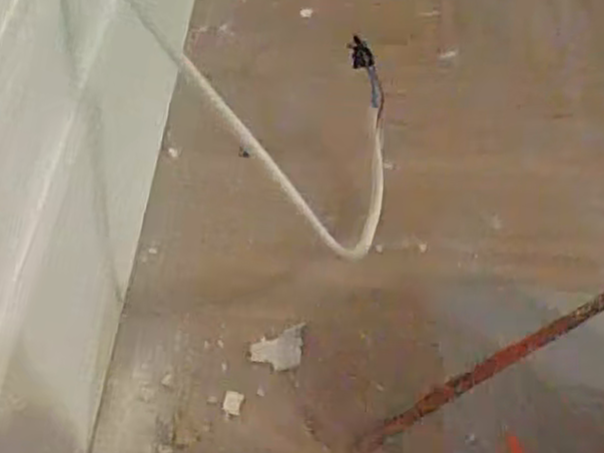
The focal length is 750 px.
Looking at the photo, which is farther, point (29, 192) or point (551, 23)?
point (551, 23)

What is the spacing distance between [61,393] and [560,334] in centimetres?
41.0

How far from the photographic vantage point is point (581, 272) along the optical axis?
27.54 inches

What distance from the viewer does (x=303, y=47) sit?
3.085 feet

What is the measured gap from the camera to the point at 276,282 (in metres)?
0.657

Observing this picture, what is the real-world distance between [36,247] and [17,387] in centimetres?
10.7

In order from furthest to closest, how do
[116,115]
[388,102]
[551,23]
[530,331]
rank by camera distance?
1. [551,23]
2. [388,102]
3. [530,331]
4. [116,115]

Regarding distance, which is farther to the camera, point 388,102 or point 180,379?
point 388,102

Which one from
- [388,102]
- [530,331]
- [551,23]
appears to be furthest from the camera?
[551,23]

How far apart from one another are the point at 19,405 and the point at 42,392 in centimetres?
1.9

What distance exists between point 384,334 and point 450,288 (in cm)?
7.9

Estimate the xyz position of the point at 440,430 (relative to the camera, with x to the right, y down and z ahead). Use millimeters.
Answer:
(108, 158, 590)

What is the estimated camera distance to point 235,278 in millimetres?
654

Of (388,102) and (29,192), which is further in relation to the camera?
(388,102)

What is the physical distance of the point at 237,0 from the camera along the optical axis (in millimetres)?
917

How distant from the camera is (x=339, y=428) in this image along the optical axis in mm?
595

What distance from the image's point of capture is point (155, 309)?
0.638m

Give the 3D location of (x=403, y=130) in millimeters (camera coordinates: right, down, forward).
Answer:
(108, -103, 804)

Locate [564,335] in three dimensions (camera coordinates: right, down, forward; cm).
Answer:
(22.3, 9.2, 64.1)

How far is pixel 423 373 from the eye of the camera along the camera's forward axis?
24.78 inches

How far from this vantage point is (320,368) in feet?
2.056

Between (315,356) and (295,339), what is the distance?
0.021 metres

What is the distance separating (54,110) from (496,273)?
1.331 ft
